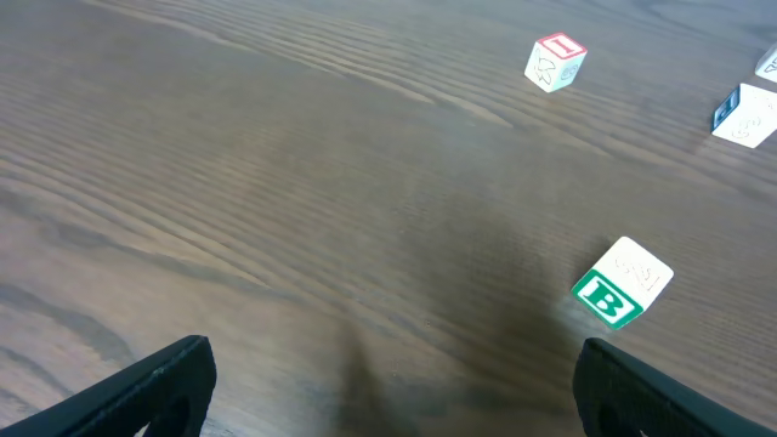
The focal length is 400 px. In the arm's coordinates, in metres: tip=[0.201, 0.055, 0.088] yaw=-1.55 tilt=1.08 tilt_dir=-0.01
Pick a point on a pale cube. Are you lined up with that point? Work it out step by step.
Pale cube: pixel (556, 56)
Spot straight below the gripper: (375, 422)
Offset right in the image: about 0.128 m
Offset up in the image: about 0.246 m
Image right, in the arm's axes = (cos(yaw), sin(yaw)) = (cos(-1.55), sin(-1.55)) = (0.021, -1.000)
Image up, in the arm's axes = (-sin(yaw), cos(yaw)) = (1.000, 0.021)
Move = offset right * image right + offset up * image up = 0.128 * (0.021, -1.000) + 0.246 * (1.000, 0.021) = (0.249, -0.123) m
New position = tip + move = (0.201, 0.055) + (0.249, -0.123) = (0.450, -0.068) m
Distance to move = sqrt(0.249^2 + (-0.123)^2) = 0.278 m
Lined up (within 0.02 m)? 0.278 >= 0.02, so no
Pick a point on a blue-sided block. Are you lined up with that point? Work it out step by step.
Blue-sided block: pixel (730, 103)
Spot straight below the gripper: (375, 422)
Offset right in the image: about 0.256 m
Offset up in the image: about 0.213 m
Image right, in the arm's axes = (cos(yaw), sin(yaw)) = (cos(-1.55), sin(-1.55)) = (0.021, -1.000)
Image up, in the arm's axes = (-sin(yaw), cos(yaw)) = (1.000, 0.021)
Move = offset right * image right + offset up * image up = 0.256 * (0.021, -1.000) + 0.213 * (1.000, 0.021) = (0.218, -0.252) m
New position = tip + move = (0.201, 0.055) + (0.218, -0.252) = (0.419, -0.197) m
Distance to move = sqrt(0.218^2 + (-0.252)^2) = 0.333 m
Lined up (within 0.02 m)? 0.333 >= 0.02, so no
